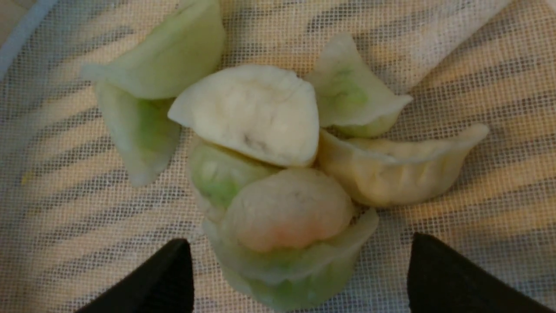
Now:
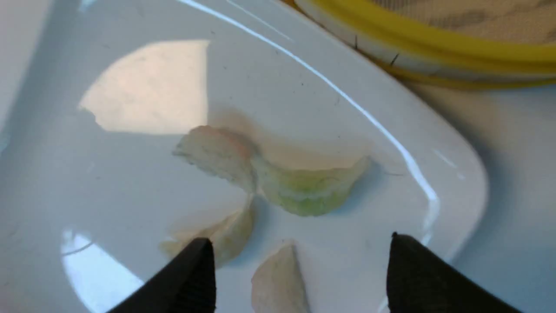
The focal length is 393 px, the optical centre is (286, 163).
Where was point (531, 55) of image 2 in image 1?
out of view
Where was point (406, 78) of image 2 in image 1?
out of view
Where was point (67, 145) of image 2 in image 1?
out of view
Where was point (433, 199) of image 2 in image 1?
out of view
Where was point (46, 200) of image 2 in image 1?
out of view
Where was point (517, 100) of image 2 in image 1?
out of view
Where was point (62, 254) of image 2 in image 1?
out of view
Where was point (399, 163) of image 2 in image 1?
out of view
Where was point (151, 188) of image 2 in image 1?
out of view
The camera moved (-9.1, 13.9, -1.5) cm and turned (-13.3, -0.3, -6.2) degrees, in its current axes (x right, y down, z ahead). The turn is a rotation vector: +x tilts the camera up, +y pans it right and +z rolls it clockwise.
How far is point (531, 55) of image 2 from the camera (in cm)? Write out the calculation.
Match in image 1: out of view, so can't triangulate
Depth ≈ 12.5 cm
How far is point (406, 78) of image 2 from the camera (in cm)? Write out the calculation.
Match in image 1: out of view, so can't triangulate
Depth ≈ 18.8 cm
